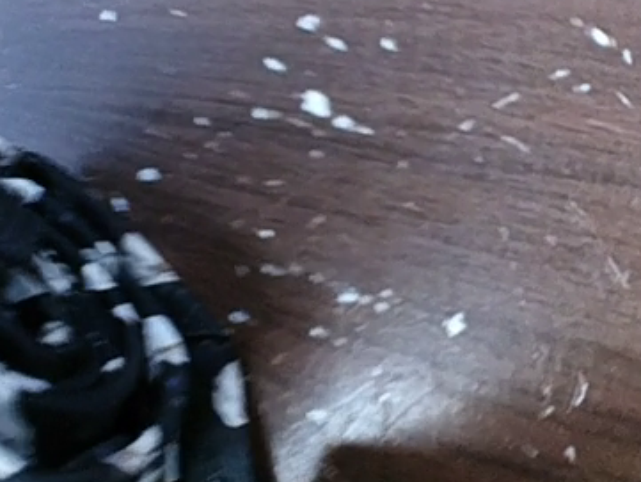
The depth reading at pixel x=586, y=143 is 8.4 cm.
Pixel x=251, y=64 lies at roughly 11.0 cm from the camera.
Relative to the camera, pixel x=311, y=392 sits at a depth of 10.4 cm.
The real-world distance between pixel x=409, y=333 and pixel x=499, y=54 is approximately 4.7 cm.
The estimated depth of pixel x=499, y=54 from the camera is 9.0 cm.
